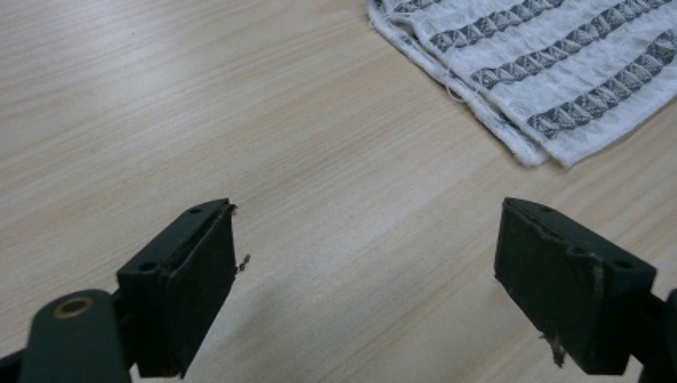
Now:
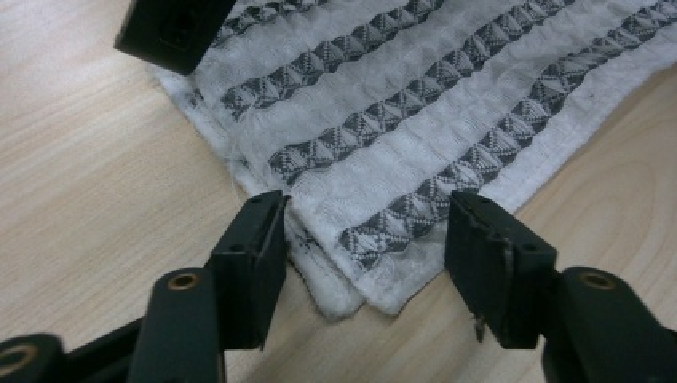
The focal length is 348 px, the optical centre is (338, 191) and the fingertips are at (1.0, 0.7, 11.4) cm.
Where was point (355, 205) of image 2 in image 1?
[535, 104]
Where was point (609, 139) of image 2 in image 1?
out of view
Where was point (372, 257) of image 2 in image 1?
[551, 133]
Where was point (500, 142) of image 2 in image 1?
[628, 79]
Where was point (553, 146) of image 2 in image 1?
[665, 84]
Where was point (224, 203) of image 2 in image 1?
[440, 97]
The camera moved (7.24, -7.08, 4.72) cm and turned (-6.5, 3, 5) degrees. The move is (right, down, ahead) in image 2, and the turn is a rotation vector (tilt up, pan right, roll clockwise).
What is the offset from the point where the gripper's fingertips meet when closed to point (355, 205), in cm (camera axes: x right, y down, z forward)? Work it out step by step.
Same point in image 1: (535, 104)
Lens distortion: small
With the camera's turn undone = (535, 104) rotated by (6.5, -3, -5) degrees = (508, 47)
Shift in y = 47 - 205 = -158 px
Pixels from centre = 47 - 191 = -144 px
Depth = (focal length × move down - pixels from centre × move ahead) / shift = (348 × (-7.08) - (-144) × 4.72) / (-158) = (-2463.84 - (-679.68)) / (-158) = -1784.16 / (-158) = 11.3 cm
Right of the camera = (x - centre x) × depth / focal length = (355 - 338) × 11.3 / 348 = 0.6 cm
Down from the camera = (y - centre y) × depth / focal length = (205 - 191) × 11.3 / 348 = 0.5 cm
Offset = (right, down, depth) - fingertips = (0.6, 0.5, 11.3) - (1.0, 0.7, 11.4) = (-0.4, -0.2, -0.1) cm
Would closing now pinch that exact spot? yes
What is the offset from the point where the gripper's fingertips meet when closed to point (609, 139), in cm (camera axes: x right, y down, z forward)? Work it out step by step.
Same point in image 1: out of view, so can't triangulate
Depth by eye ≈ 12.8 cm
Right of the camera = (x - centre x) × depth / focal length = (609 - 338) × 12.8 / 348 = 10.0 cm
Down from the camera = (y - centre y) × depth / focal length = (139 - 191) × 12.8 / 348 = -1.9 cm
Offset = (right, down, depth) - fingertips = (10.0, -1.9, 12.8) - (1.0, 0.7, 11.4) = (9.0, -2.6, 1.4) cm
Would closing now pinch that exact spot? no
